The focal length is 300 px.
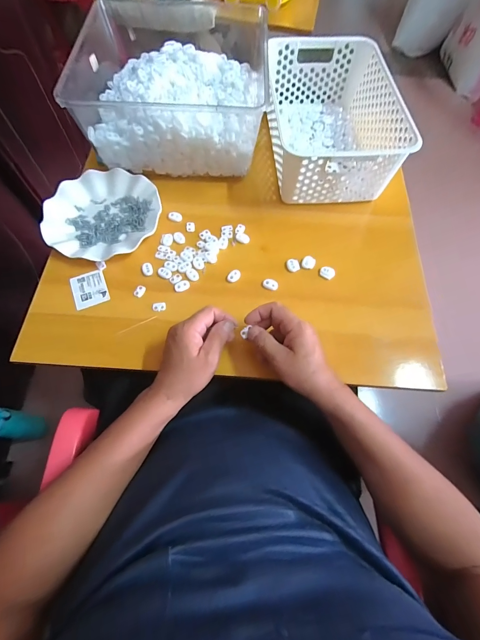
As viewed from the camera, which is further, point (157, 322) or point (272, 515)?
point (157, 322)

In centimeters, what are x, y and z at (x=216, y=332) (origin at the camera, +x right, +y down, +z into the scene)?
(-2.9, 1.6, 37.5)

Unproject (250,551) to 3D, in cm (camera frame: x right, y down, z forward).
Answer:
(0.8, 17.6, 23.0)

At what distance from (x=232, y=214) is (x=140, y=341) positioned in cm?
26.7

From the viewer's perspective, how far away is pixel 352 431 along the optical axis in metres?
0.337

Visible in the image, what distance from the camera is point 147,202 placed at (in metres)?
0.511

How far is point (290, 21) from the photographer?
80.4cm

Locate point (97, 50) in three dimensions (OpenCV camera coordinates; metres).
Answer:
(-0.244, -0.459, 0.517)

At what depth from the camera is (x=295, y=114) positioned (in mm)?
625

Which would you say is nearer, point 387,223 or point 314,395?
point 314,395

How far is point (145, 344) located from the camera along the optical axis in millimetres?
434

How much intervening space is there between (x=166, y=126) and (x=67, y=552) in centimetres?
53.3

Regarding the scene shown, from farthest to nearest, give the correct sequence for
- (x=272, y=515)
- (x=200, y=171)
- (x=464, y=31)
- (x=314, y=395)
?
1. (x=464, y=31)
2. (x=200, y=171)
3. (x=314, y=395)
4. (x=272, y=515)

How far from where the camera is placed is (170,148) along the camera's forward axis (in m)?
0.495

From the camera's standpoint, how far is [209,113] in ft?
1.580

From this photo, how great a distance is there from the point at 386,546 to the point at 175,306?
0.402 meters

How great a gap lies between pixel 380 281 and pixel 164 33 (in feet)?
3.054

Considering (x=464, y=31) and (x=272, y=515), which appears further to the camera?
(x=464, y=31)

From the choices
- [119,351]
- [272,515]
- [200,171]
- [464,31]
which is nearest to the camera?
[272,515]

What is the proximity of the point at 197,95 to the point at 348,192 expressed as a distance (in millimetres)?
294

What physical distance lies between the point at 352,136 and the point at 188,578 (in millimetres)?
718

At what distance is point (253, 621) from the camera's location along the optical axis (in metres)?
0.180

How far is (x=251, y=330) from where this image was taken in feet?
1.281
